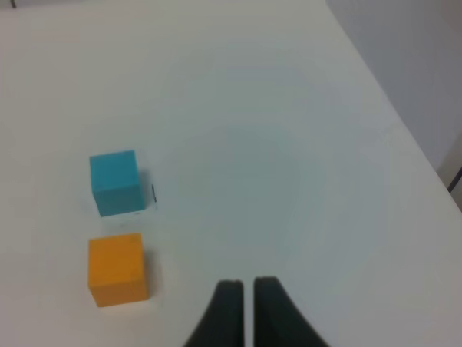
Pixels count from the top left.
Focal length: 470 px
Input: Suppose two copies of the matte blue cube at <115, 180> slid sideways at the same speed in opposite directions. Which way, left or right, is the one that exits the photo last going?
Output: right
Input: A hand reaching in from which edge of the photo is less likely to knock the matte blue cube at <115, 180>, right or left?
Output: right
